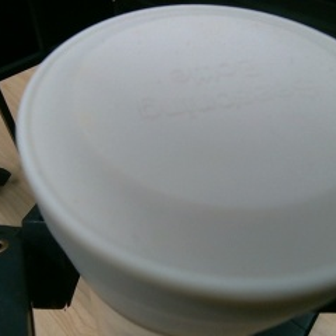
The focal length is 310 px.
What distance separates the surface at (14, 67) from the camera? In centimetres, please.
I'd estimate 32.6 centimeters.
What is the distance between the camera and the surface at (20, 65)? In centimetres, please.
Somewhere near 32.9 centimeters.
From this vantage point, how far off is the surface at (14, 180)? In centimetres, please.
Around 38.6 centimeters.
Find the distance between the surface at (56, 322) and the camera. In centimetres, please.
The surface at (56, 322) sits about 28.3 centimeters away.
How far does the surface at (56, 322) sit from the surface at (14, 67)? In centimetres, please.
My estimate is 26.9 centimeters.
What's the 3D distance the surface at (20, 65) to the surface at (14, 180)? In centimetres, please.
I get 14.6 centimeters.
